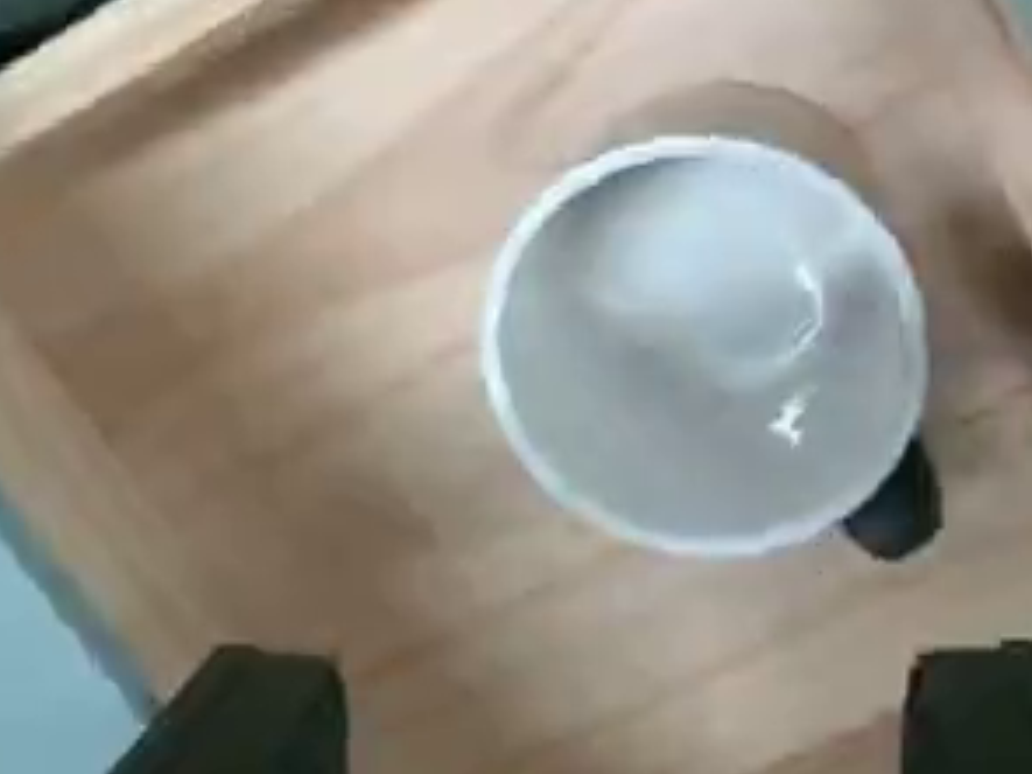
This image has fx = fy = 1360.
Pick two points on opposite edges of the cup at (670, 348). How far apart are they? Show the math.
True size ≈ 9.4 cm
Endpoints: (481, 348), (925, 348)
Apparent size = 925 - 481 = 444 px
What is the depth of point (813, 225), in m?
0.35
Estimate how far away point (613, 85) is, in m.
0.36
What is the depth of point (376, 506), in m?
0.40
